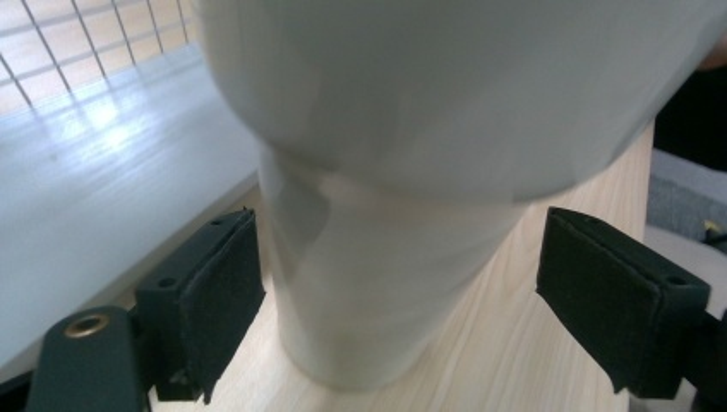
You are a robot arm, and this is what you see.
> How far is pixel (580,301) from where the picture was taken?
82mm
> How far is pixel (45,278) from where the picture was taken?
171mm
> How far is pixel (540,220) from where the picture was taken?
263mm
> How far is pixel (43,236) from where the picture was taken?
185mm
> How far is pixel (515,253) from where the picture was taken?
240mm
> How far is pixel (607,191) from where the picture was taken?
296mm
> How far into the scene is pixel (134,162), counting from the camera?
226mm
